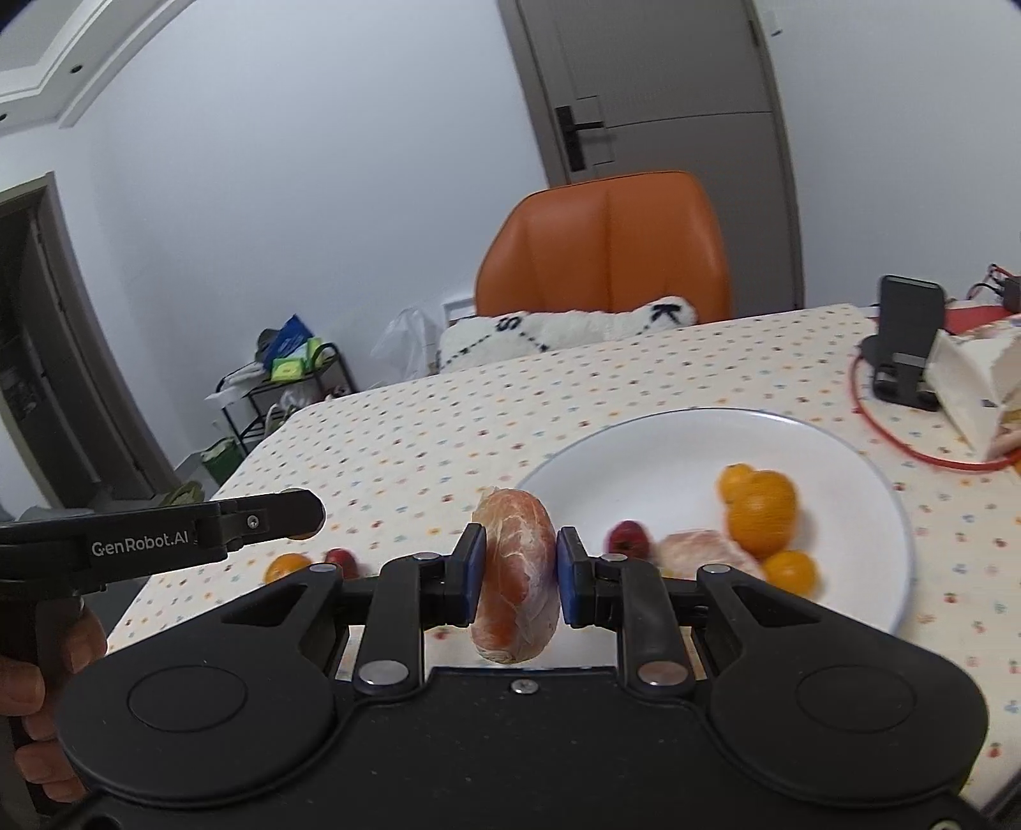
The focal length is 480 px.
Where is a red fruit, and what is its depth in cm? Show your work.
Pixel: (629, 540)
Opposite edges: (608, 534), (650, 542)
Size in the image = sqrt((650 - 608)^2 + (542 - 534)^2) = 43 px
Physical size ≈ 2.2 cm
Distance = focal length * physical size / size in the image = 480 * 2.2 / 43 = 24.6 cm
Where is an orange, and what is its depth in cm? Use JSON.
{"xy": [789, 569], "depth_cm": 18.3}
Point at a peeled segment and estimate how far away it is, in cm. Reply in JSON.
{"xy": [519, 601], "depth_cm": 11.8}
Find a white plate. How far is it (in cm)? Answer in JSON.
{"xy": [650, 471], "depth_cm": 28.5}
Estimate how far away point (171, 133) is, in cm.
144.4
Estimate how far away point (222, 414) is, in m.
1.95
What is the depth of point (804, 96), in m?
1.05
